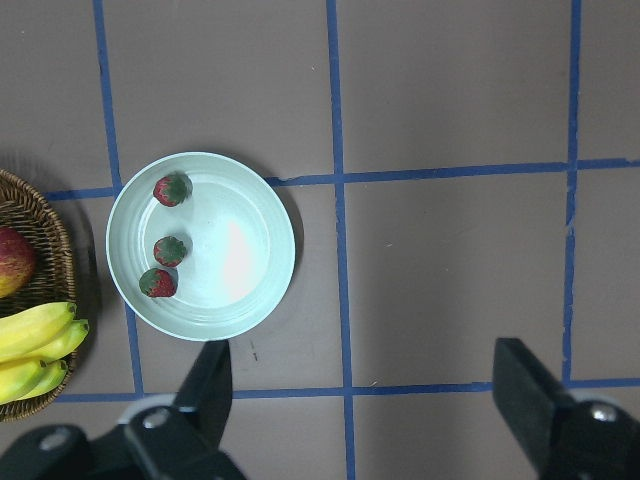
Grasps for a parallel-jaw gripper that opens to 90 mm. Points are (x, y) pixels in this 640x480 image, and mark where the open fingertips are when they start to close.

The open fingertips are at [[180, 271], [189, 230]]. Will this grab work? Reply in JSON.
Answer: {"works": true}

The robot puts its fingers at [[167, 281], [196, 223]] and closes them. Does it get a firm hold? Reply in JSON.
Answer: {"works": false, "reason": "blocked"}

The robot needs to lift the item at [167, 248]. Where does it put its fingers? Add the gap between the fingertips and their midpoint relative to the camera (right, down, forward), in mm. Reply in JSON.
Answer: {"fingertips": [[165, 226], [186, 271]], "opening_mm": 53, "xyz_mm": [-162, 12, 499]}

